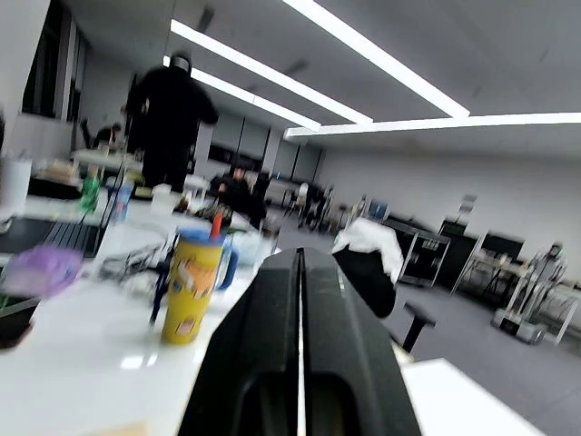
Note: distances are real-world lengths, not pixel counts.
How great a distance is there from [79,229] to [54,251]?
13.77 inches

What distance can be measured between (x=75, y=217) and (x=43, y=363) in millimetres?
759

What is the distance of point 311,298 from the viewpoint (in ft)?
0.224

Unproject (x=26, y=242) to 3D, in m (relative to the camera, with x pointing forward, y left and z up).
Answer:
(0.703, 0.695, -0.013)

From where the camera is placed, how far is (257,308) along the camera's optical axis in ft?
0.220

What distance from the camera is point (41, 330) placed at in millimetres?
452

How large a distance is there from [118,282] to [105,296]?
6.7cm

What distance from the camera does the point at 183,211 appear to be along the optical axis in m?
1.534

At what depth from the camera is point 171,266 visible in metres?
0.508

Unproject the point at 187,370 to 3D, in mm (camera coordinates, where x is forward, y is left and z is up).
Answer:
(462, 183, -222)

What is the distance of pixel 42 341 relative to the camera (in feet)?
1.409

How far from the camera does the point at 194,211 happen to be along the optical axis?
151.5cm

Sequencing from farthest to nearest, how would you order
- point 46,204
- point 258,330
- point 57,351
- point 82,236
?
point 46,204
point 82,236
point 57,351
point 258,330

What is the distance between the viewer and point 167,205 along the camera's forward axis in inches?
60.99

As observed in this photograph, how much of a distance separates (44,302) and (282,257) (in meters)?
0.655

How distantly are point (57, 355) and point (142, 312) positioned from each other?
0.176 m

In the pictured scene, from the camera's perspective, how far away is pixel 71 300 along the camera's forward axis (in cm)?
55.4

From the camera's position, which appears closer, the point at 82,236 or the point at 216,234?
the point at 216,234

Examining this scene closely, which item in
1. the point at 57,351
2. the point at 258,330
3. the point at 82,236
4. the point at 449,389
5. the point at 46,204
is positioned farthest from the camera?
the point at 46,204

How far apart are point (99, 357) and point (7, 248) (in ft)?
1.542

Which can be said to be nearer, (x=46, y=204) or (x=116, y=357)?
(x=116, y=357)

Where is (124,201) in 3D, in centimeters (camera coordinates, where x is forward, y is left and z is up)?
(108.8, 67.9, 14.4)

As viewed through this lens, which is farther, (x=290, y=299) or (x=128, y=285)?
(x=128, y=285)
